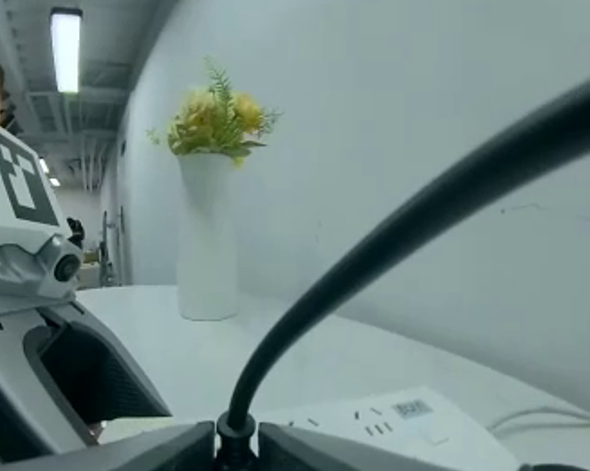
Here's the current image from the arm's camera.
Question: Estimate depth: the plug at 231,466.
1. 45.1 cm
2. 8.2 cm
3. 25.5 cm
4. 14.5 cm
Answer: 2

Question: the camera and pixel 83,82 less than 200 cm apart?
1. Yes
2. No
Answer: 2

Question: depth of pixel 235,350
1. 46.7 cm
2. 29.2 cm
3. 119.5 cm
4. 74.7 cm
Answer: 2

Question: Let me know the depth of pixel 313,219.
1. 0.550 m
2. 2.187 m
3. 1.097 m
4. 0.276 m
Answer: 1

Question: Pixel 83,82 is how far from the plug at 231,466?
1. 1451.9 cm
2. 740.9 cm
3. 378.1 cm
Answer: 3

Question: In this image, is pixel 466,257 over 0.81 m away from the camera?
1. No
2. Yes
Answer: 1

